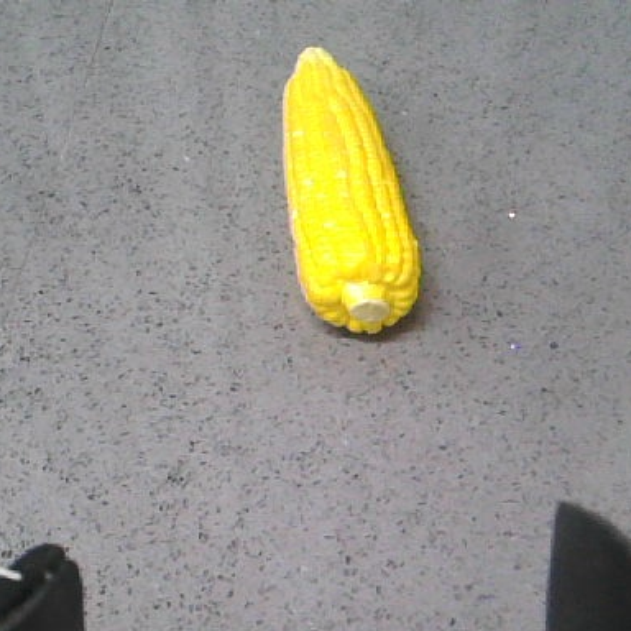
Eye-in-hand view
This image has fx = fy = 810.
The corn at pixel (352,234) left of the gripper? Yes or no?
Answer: No
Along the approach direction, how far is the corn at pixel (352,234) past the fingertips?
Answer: The corn at pixel (352,234): 8.6 inches.
